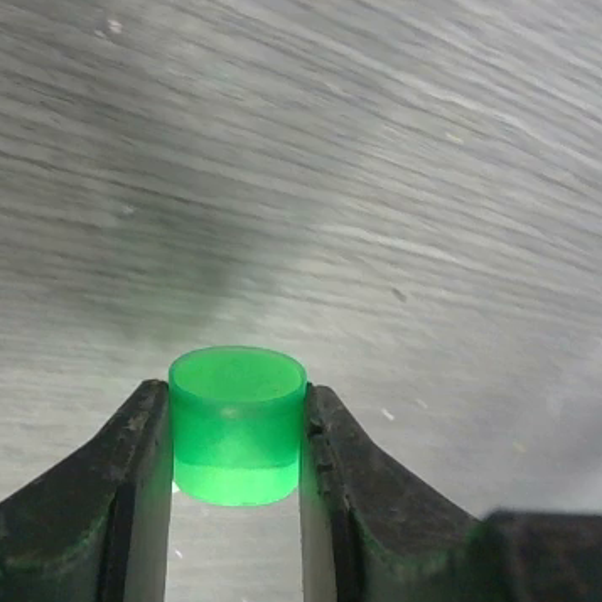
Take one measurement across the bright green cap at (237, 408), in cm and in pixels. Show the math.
Actual size ≈ 3.1 cm
Endpoints: (237, 348), (237, 505)
Apparent size = 505 − 348 = 157 px
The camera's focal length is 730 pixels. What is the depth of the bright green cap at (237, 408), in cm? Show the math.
Depth = focal length × actual size / apparent size = 730 × 3.1 / 157 = 14.4 cm
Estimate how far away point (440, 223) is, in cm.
17.6
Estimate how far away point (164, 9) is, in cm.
11.7
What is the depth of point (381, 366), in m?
0.21
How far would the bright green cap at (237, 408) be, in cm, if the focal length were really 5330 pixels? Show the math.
Depth = focal length × actual size / apparent size = 5330 × 3.1 / 157 = 105.2 cm
